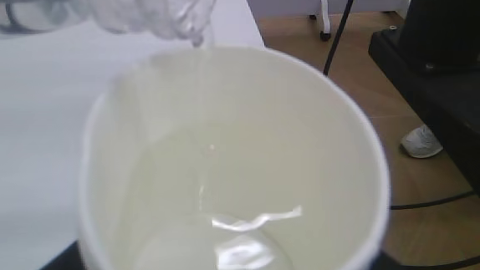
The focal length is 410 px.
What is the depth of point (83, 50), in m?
0.453
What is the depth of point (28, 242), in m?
0.270
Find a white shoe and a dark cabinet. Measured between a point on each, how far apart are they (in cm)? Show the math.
White shoe: at (423, 140), depth ≈ 143.3 cm
Dark cabinet: at (446, 36), depth ≈ 34.3 cm
Offset in the image plane ≈ 54.7 cm
Depth offset = 143.3 - 34.3 = 109.0 cm
Total distance = sqrt(offset in the image plane^2 + depth offset^2) = sqrt(54.7^2 + 109.0^2) = 122.0 cm
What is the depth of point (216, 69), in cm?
11.4
